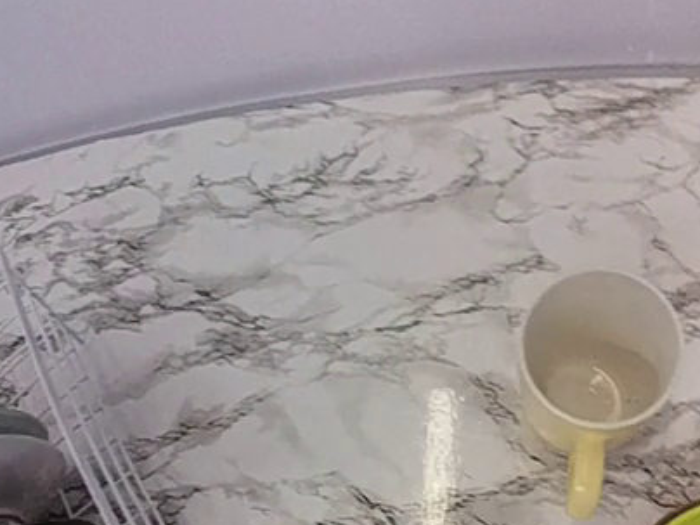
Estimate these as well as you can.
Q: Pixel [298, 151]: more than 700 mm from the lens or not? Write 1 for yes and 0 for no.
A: 0
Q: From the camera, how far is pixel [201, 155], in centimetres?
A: About 53.6 cm
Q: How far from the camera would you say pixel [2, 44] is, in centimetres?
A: About 50.5 cm
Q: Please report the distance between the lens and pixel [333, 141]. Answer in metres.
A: About 0.501 m
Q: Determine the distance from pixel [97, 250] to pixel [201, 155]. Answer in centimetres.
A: About 12.9 cm
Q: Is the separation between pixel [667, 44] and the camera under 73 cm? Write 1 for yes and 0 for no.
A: 1
